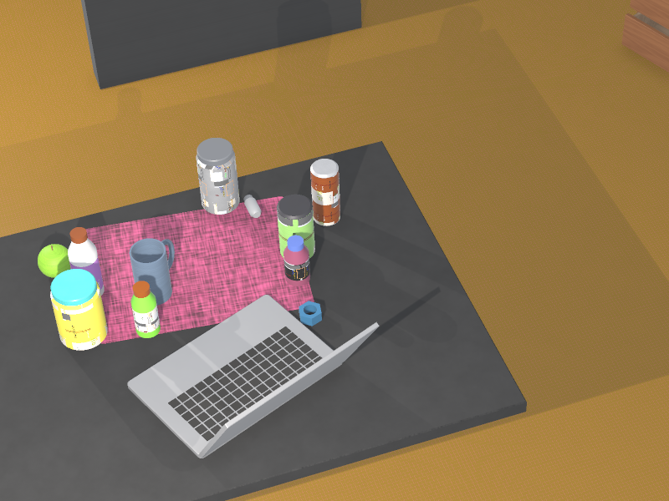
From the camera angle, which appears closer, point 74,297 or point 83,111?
point 74,297

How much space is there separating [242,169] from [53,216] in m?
0.50

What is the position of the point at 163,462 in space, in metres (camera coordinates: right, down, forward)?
(-0.287, 0.355, 2.652)

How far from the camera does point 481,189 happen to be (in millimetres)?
4044

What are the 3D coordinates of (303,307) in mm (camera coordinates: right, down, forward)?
(-55, 104, 2861)

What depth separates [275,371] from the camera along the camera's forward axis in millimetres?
2766

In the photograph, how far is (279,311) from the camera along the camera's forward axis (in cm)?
286.7

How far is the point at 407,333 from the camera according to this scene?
9.305 ft

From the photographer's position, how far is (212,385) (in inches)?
108.19

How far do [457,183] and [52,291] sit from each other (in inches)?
61.28

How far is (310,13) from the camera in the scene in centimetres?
442.9

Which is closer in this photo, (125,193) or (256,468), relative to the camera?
(256,468)

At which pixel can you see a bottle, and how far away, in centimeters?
(297, 261), 287.9 centimeters

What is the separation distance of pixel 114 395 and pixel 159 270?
0.24 metres

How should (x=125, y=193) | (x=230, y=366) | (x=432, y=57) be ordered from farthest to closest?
1. (x=432, y=57)
2. (x=125, y=193)
3. (x=230, y=366)

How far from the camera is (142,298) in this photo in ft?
9.13

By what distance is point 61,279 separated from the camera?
2.77 meters

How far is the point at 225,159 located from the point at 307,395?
19.85 inches

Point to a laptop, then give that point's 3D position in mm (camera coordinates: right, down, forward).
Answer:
(237, 374), at (-169, 217, 2764)
